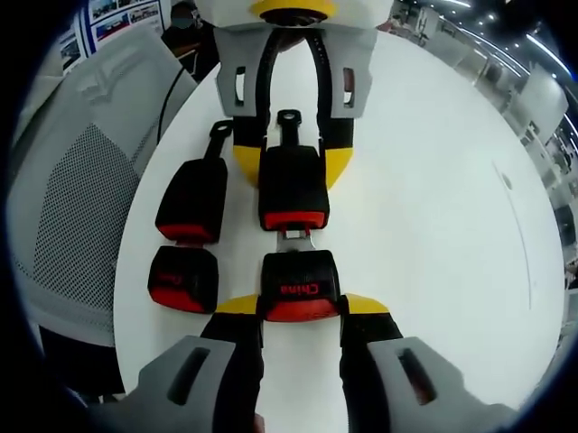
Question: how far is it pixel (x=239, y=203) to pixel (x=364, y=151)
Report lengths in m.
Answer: Looks like 0.143 m.

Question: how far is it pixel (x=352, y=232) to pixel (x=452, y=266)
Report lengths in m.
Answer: Looks like 0.123 m.

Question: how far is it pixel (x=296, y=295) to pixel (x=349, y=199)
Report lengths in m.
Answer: Looks like 0.101 m.

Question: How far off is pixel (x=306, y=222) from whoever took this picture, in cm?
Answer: About 13.8 cm.

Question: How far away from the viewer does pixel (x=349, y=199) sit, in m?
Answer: Roughly 0.172 m from the viewpoint.

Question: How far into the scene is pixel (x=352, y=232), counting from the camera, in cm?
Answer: About 15.8 cm from the camera.

